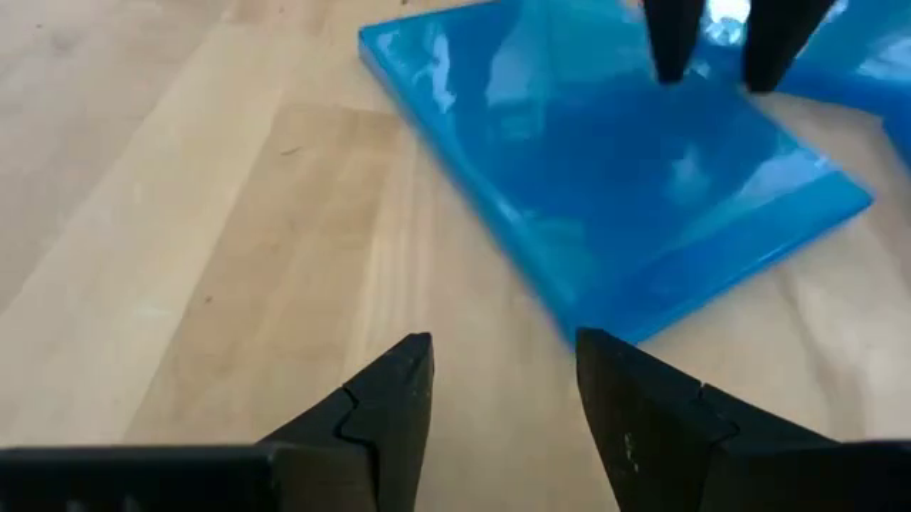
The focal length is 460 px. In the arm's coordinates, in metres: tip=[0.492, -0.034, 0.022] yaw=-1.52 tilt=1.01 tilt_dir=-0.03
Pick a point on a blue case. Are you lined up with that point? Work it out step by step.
Blue case: pixel (644, 191)
Spot straight below the gripper: (486, 378)
Gap right in the picture: about 0.059 m
Gap up in the picture: about 0.070 m
Picture right, in the arm's axes = (cos(yaw), sin(yaw)) = (cos(-1.52), sin(-1.52)) = (0.051, -0.999)
Picture up, in the arm's axes = (-sin(yaw), cos(yaw)) = (0.999, 0.051)
Move = gap right * picture right + gap up * picture up = 0.059 * (0.051, -0.999) + 0.070 * (0.999, 0.051) = (0.073, -0.055) m
Target = tip + move = (0.492, -0.034) + (0.073, -0.055) = (0.565, -0.089) m
Length of the move = sqrt(0.073^2 + (-0.055)^2) = 0.091 m
Lined up (within 0.02 m)? 0.091 >= 0.02, so no
